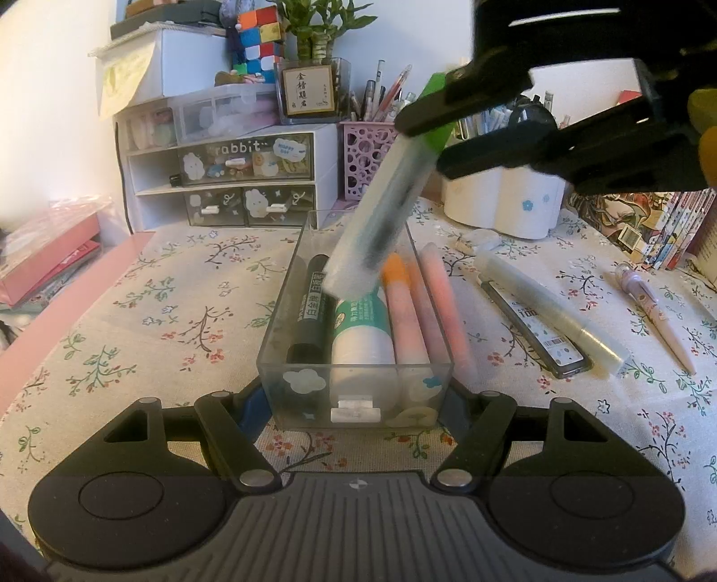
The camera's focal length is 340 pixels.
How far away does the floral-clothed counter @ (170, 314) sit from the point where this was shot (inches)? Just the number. 8.1
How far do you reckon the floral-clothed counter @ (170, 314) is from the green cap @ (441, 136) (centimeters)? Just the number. 19.9
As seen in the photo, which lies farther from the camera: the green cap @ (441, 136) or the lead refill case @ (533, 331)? lead refill case
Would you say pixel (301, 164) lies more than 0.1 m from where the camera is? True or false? True.
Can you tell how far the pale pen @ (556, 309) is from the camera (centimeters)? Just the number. 18.9
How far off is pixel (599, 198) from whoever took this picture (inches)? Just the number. 13.2
